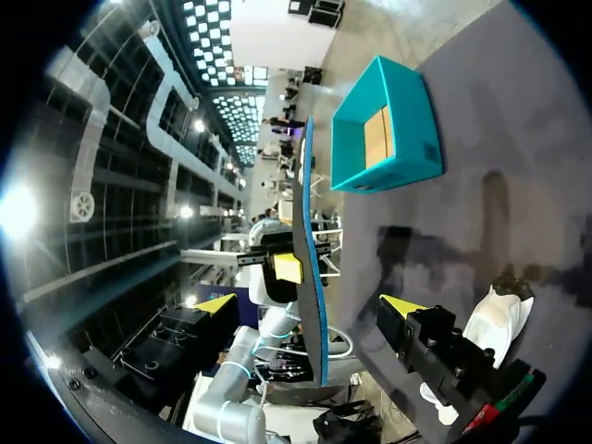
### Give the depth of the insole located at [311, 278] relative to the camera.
14.9 centimetres.

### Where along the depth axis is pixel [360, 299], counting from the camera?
69.4 centimetres.

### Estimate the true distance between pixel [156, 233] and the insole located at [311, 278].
683.2 centimetres.

